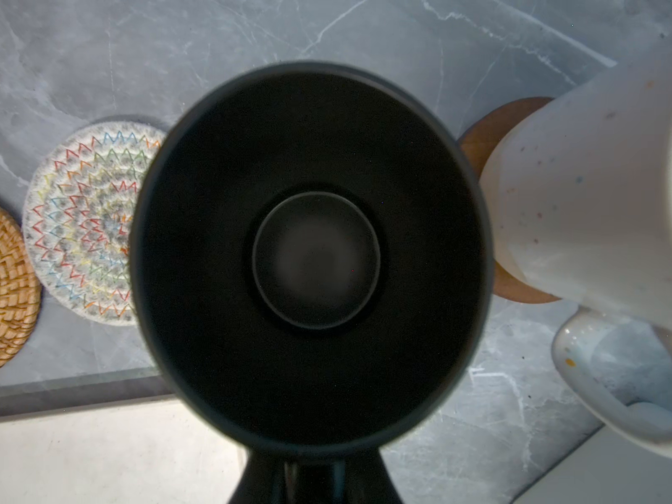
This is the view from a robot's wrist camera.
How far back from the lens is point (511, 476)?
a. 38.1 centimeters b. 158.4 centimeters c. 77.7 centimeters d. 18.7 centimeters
d
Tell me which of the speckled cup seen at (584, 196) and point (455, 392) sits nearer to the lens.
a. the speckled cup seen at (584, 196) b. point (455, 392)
a
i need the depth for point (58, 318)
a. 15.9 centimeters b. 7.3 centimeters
a
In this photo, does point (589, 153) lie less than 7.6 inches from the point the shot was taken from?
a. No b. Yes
b
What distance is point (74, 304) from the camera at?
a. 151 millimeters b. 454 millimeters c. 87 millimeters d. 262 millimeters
a
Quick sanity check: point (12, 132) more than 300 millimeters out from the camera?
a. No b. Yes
a
